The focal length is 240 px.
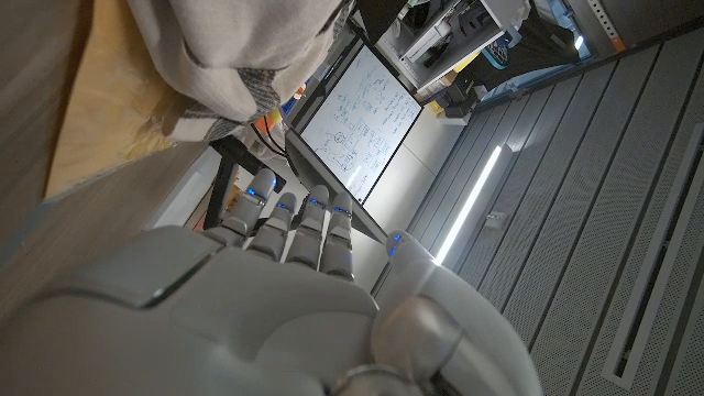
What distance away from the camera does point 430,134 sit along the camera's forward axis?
2565mm

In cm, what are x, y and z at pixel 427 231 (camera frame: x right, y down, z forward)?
(76.5, 24.6, 232.8)

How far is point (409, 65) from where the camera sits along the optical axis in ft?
7.422

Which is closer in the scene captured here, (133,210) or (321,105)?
(133,210)

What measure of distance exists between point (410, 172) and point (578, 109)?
4.318ft

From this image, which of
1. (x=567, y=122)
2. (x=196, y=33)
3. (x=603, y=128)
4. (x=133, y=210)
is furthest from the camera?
(x=567, y=122)

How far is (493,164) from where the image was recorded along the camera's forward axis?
2008 millimetres

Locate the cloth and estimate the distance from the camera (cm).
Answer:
[238,44], 19.9 cm

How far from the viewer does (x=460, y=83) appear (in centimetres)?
227.2

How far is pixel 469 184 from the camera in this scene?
7.331ft

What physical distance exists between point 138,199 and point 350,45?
7.128 feet

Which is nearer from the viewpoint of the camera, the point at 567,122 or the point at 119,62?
the point at 119,62

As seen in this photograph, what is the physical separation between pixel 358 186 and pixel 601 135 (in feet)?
5.407

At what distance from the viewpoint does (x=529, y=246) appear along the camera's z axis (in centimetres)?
150.2

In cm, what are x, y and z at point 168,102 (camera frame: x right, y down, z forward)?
(-17.3, -9.1, 23.7)

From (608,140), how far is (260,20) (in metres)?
2.121

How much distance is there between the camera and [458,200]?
2.232 m

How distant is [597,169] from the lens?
1441mm
